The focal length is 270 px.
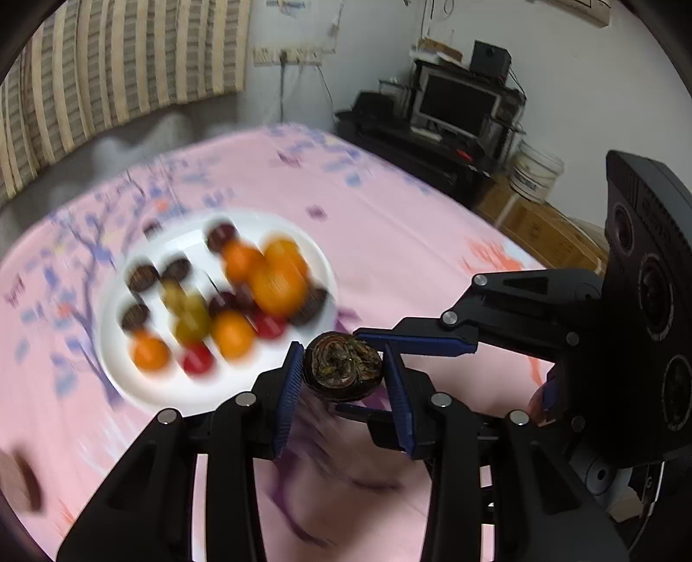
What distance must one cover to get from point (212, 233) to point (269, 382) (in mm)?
242

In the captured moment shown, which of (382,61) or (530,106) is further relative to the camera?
(382,61)

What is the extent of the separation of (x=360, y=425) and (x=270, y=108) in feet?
3.869

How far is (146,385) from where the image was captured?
171 millimetres

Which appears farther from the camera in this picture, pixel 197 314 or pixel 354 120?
pixel 354 120

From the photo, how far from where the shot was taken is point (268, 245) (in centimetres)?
26.9

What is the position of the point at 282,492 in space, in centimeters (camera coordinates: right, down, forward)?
(-4.5, 15.7, 15.2)

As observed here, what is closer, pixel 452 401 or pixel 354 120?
pixel 452 401

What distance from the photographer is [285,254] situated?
0.821 feet

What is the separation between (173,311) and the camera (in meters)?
0.214

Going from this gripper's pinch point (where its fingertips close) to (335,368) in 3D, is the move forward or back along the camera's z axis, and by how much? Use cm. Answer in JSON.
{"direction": "back", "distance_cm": 2.2}

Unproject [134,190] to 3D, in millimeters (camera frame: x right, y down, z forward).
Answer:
(-387, -175, 360)

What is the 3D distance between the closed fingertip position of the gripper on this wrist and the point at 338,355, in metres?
0.019

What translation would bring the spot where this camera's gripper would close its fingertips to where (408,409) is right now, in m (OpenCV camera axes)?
(0.021, 0.004, -0.056)

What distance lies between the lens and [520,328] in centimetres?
9.7

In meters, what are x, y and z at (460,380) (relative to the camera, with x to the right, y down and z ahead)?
(0.115, 0.093, 0.229)

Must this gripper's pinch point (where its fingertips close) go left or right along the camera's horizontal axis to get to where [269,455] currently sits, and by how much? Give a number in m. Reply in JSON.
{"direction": "left", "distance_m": 0.021}

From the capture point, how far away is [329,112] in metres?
1.128

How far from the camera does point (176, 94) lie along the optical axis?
542 mm

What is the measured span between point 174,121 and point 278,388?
1054 mm

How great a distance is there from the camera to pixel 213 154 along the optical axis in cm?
48.3

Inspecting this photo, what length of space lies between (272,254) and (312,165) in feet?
0.965

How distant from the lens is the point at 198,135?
799 millimetres

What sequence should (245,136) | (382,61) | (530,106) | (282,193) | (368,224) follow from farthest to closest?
(382,61) → (530,106) → (245,136) → (282,193) → (368,224)

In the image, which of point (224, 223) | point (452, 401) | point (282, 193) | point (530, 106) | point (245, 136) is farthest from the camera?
point (530, 106)

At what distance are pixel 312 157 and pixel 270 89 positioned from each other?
2.317ft

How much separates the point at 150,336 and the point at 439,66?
5.053ft
